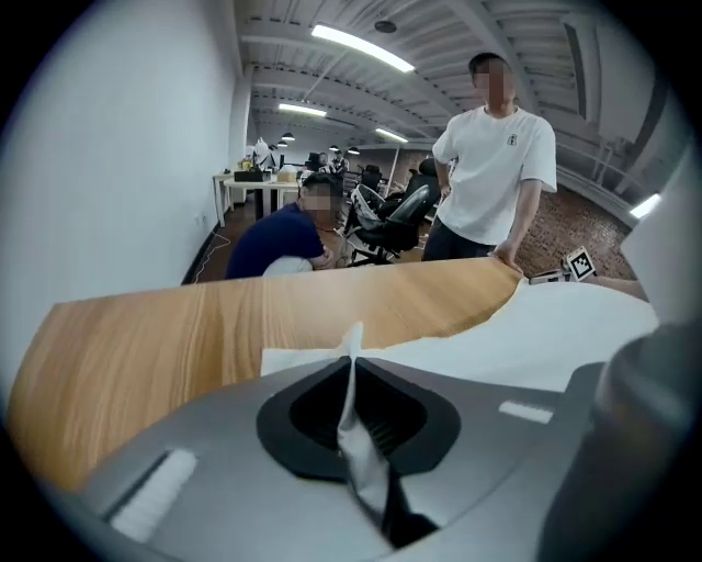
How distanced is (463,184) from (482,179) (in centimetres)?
9.1

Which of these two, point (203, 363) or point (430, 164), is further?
point (430, 164)

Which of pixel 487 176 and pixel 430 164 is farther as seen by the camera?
pixel 430 164

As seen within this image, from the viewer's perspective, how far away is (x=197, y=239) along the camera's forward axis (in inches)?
51.74

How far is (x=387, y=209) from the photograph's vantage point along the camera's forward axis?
1.292 meters

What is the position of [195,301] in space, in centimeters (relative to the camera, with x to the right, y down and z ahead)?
(-16.7, 2.5, 14.2)

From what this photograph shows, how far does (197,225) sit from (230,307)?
193.4 centimetres

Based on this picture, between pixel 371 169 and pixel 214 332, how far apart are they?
180.76 inches

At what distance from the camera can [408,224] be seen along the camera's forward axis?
1172 millimetres

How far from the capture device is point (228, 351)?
11.2cm

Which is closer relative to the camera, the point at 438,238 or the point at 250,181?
the point at 438,238

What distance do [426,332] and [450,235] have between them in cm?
80.1

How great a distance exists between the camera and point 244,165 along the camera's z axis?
78.41 inches

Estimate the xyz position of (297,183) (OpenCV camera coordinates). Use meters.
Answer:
(-0.410, -0.758, 1.193)

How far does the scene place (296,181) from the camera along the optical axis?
123.3cm

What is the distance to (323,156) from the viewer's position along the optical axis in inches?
105.32

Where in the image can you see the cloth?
(547, 330)

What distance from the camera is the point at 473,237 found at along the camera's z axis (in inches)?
27.33
